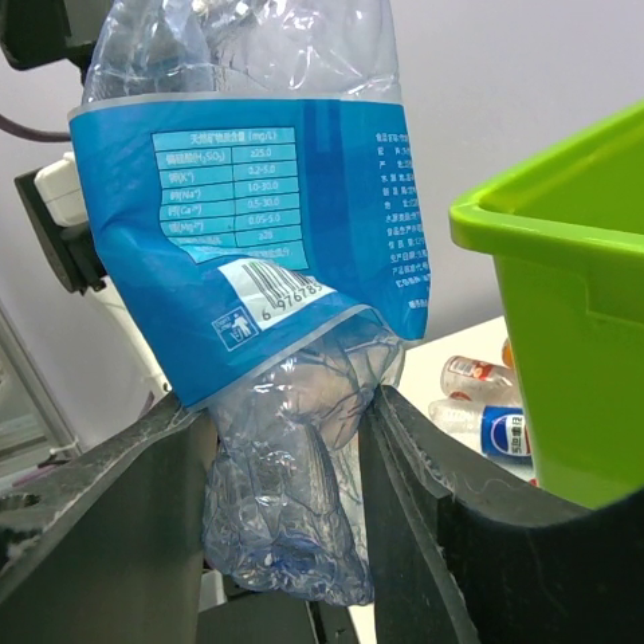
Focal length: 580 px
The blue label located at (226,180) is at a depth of 11.7 centimeters.
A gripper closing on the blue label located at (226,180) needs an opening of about 6.9 centimeters.
